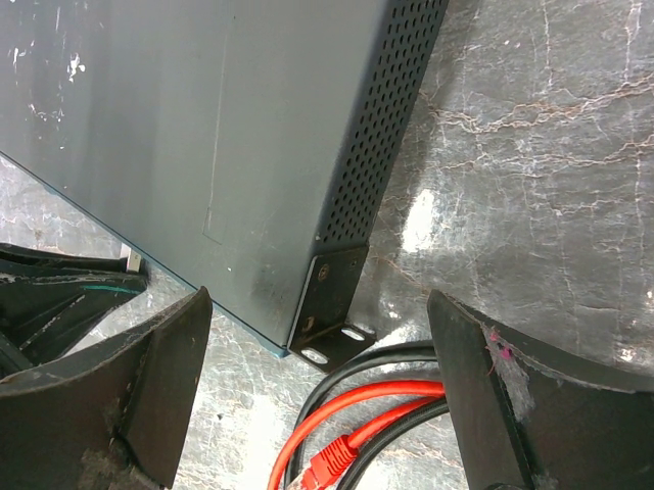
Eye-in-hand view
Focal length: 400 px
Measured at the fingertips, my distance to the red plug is 9cm.
